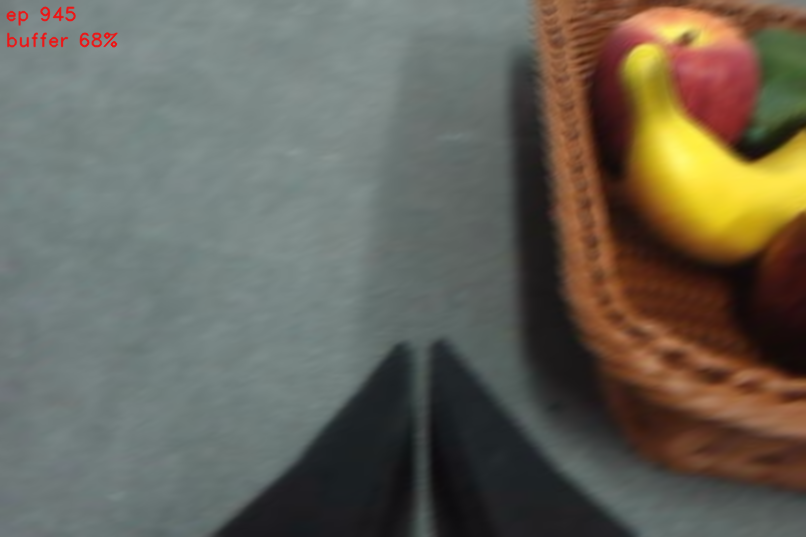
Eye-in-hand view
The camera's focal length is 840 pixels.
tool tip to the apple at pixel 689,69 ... 252 millimetres.
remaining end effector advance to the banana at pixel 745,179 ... 181 millimetres.
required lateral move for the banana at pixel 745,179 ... Right.
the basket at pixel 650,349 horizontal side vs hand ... Right.
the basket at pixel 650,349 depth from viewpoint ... 216 millimetres.
